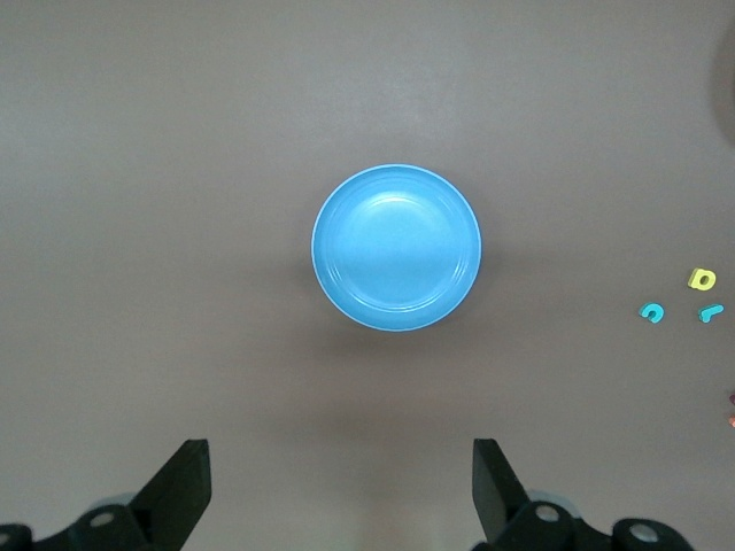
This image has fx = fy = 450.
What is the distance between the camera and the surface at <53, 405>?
62.0 centimetres
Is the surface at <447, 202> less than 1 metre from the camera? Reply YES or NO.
YES
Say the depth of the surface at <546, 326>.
55.2 centimetres
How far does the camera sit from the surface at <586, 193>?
51.3 centimetres
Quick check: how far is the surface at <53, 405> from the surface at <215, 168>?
41.5 centimetres
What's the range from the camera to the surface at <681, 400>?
56.2 centimetres
